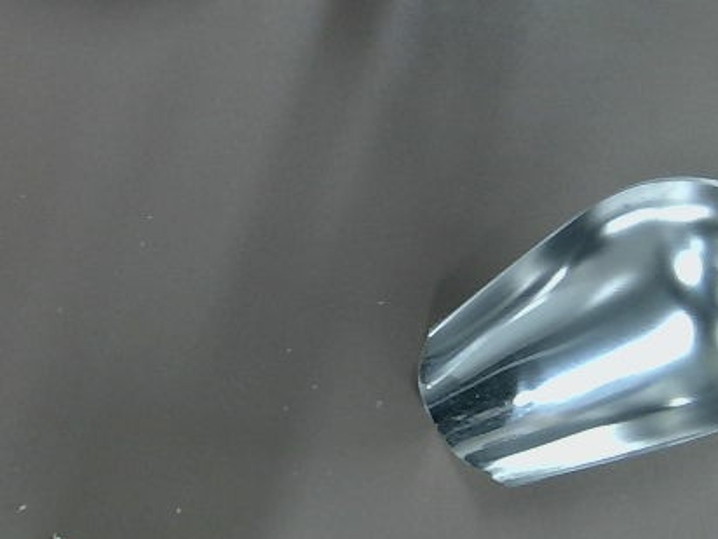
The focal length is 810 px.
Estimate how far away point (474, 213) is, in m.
0.346
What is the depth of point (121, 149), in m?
0.350
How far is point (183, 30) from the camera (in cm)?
35.6
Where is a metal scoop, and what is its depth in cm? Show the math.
Position in the image: (621, 334)
Endpoints: (614, 194), (686, 442)
Size in the image = sqrt((686 - 614)**2 + (442 - 194)**2) = 258 px
Real size ~ 10.0 cm
Depth = focal length * real size / size in the image = 810 * 10.0 / 258 = 31.4 cm
